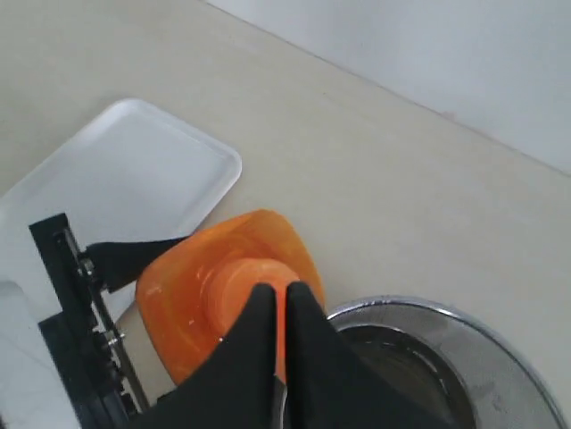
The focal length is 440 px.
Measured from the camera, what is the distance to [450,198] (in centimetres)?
49.8

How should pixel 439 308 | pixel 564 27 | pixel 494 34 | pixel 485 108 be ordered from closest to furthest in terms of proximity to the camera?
1. pixel 439 308
2. pixel 564 27
3. pixel 494 34
4. pixel 485 108

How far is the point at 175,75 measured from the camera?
1.986 feet

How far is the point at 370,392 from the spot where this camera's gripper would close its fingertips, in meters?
0.05

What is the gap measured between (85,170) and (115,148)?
0.140 feet

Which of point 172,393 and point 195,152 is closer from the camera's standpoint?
point 172,393

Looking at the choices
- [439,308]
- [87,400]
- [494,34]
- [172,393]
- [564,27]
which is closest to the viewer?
[172,393]

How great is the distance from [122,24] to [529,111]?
56.7 cm

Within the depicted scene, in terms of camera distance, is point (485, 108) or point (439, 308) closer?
point (439, 308)

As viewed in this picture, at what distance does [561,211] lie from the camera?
0.49m

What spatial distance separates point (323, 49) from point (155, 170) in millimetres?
280

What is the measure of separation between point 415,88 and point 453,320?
1.046 feet

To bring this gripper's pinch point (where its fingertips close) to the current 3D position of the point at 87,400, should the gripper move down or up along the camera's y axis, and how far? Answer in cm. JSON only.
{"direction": "down", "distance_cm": 6.4}

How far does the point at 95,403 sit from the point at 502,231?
16.65 inches

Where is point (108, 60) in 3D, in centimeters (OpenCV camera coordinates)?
(-24.6, -18.9, 62.2)

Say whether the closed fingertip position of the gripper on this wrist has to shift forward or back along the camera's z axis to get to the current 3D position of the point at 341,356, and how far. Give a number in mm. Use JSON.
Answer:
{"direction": "back", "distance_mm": 40}

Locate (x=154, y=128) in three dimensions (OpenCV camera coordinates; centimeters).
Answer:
(-16.1, -8.3, 54.9)

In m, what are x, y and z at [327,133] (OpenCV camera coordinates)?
(0.055, -0.077, 0.550)

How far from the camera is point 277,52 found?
0.64m

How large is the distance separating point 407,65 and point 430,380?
14.31 inches

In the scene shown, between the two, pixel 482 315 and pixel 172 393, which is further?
pixel 482 315

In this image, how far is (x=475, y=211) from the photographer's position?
0.49 metres

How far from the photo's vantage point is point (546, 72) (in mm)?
449

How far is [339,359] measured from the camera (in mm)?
79

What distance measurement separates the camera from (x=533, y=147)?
0.52 m

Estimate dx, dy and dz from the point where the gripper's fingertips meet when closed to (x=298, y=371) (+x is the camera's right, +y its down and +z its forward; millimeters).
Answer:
(3, -1, -42)

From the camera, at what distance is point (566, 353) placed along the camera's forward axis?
40.6 cm
